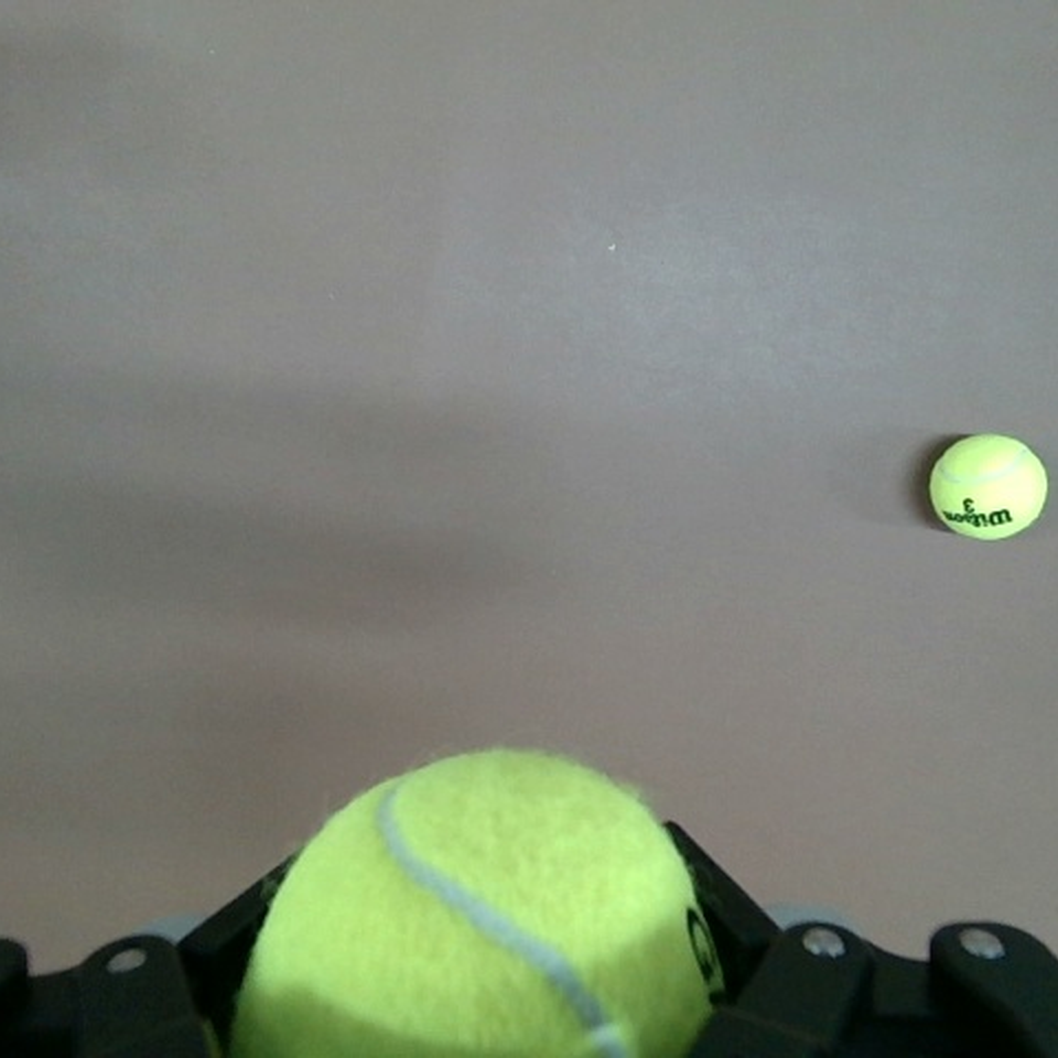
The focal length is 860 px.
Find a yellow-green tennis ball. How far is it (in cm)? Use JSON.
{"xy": [988, 479], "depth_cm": 52.8}
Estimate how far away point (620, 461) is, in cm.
57.4
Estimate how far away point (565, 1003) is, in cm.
8.9
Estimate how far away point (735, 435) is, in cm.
57.1
